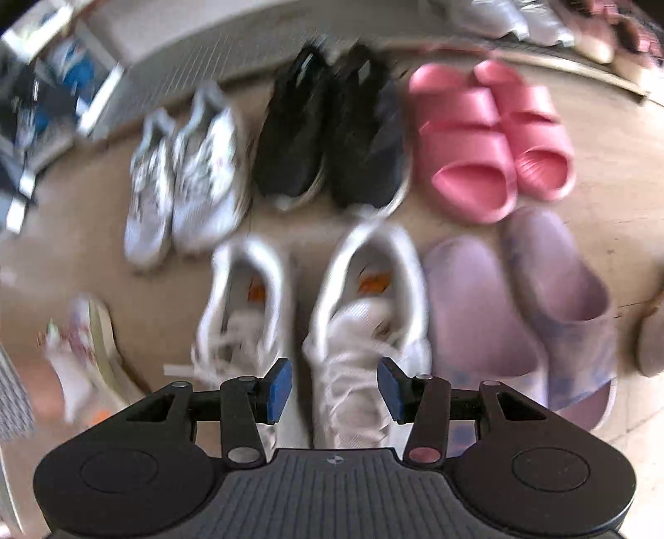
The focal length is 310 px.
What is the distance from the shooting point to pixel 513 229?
28.3cm

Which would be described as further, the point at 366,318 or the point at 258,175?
the point at 258,175

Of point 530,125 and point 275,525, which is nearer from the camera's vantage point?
point 275,525

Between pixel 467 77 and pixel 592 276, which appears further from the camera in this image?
pixel 467 77

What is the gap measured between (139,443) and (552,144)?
0.42 metres

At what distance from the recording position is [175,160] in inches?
12.43

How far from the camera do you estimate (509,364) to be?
0.767ft

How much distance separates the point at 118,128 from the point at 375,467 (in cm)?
68.2

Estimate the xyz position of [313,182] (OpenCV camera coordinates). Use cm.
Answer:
(-2.7, -11.8, 32.3)

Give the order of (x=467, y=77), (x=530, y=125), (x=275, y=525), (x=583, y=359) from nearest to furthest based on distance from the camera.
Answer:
(x=275, y=525) < (x=583, y=359) < (x=530, y=125) < (x=467, y=77)

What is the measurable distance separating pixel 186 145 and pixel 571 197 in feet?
1.63

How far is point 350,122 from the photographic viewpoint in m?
0.29

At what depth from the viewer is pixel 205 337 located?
8.98 inches

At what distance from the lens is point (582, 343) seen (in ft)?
0.64

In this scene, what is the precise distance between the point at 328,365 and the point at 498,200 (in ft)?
0.79

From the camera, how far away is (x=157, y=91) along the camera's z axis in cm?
41.7

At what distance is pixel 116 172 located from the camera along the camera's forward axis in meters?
0.45

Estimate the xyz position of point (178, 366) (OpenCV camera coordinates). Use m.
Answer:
(-0.190, 0.092, 0.323)

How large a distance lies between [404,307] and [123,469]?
19.9 cm

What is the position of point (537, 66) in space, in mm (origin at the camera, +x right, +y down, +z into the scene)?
(358, -400, 349)

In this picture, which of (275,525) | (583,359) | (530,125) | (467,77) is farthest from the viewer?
(467,77)

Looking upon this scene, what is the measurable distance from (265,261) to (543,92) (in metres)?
0.38

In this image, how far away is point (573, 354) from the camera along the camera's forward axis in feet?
0.65
